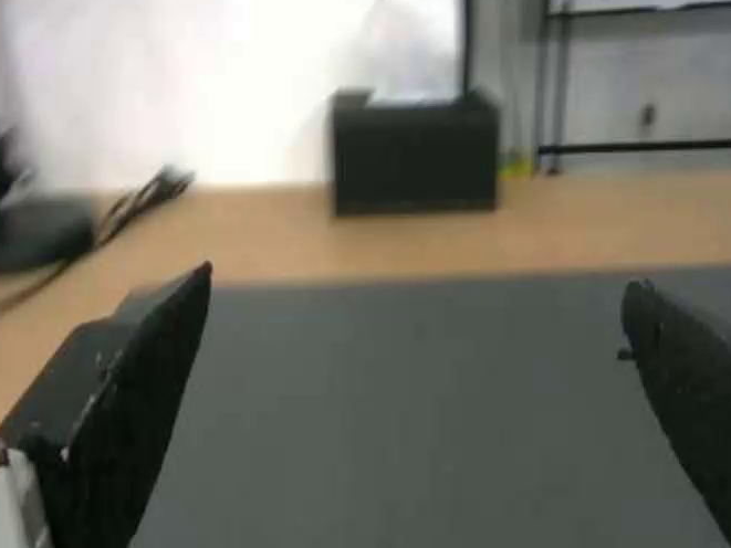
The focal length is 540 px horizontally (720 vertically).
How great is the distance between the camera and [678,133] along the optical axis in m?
3.151

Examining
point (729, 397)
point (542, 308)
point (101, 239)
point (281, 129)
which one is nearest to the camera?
point (729, 397)

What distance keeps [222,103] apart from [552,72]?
8.197 feet

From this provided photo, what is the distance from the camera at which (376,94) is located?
65.9cm

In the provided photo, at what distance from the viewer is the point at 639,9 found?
2.793m

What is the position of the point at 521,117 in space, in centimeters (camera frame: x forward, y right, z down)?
(299.6, 87.0, -65.2)

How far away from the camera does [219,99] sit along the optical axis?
729 mm

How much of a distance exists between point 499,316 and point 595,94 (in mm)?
2998

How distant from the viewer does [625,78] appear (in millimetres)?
3052

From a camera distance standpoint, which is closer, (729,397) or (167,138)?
(729,397)

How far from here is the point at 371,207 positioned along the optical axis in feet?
2.105

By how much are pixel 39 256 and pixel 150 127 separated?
237 mm

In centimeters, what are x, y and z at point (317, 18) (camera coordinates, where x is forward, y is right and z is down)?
(69.8, -6.1, -24.7)

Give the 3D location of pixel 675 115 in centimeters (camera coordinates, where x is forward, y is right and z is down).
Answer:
(312.1, 181.9, -69.8)

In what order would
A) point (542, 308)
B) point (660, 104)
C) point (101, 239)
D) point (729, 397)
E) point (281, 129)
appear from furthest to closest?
point (660, 104)
point (281, 129)
point (101, 239)
point (542, 308)
point (729, 397)

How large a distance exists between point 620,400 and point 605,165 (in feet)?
10.025

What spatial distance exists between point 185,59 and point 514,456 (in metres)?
0.596

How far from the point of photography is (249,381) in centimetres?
38.3

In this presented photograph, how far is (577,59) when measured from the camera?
2.985 m

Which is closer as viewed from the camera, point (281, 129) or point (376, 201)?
point (376, 201)

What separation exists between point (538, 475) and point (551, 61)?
283.4 centimetres

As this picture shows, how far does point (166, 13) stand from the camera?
0.700 meters

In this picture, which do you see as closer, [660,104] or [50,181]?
[50,181]
